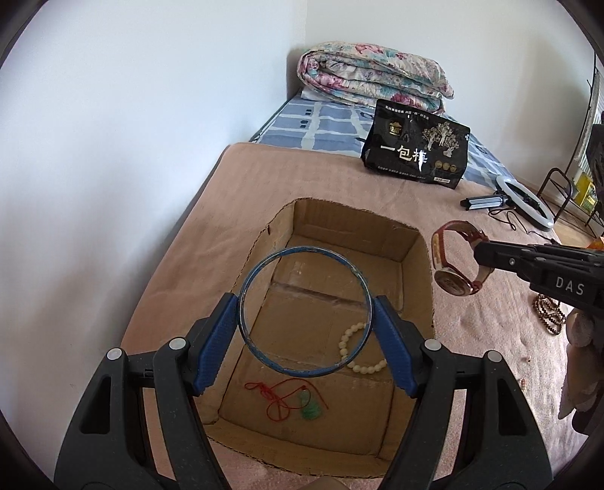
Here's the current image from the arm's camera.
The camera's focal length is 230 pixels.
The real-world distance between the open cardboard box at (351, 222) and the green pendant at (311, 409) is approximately 21.1cm.
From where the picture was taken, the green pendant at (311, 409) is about 16.5cm away.
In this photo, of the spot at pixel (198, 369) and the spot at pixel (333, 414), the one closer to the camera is the spot at pixel (198, 369).
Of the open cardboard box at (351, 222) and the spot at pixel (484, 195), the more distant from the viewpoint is the spot at pixel (484, 195).
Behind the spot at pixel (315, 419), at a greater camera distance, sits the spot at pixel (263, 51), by 36.0cm.
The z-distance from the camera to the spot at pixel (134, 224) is 23.4cm.
